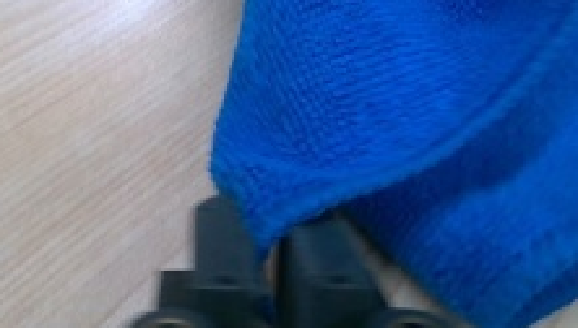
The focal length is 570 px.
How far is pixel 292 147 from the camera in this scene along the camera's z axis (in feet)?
0.328

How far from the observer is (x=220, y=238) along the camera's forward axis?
3.41 inches

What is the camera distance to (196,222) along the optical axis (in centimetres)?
9.1

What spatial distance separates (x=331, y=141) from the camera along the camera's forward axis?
0.328 ft

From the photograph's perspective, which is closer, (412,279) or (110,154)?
(412,279)

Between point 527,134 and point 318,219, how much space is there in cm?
4.6

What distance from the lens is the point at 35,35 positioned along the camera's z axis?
156mm

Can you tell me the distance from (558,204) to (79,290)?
91 millimetres

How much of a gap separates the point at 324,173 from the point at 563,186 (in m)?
0.040

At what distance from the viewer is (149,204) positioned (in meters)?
0.127

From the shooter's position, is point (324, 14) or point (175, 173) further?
point (175, 173)

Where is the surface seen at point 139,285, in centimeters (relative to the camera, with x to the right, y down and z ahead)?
(-3.2, 2.6, 11.5)

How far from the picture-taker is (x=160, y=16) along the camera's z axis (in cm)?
16.2

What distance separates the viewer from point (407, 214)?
0.099 metres

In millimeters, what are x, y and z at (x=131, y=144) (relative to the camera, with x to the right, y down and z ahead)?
(-39, -5, 136)

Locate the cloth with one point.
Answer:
(495, 92)

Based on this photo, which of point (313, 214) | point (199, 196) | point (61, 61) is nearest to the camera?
point (313, 214)

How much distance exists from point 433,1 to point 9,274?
4.25 inches
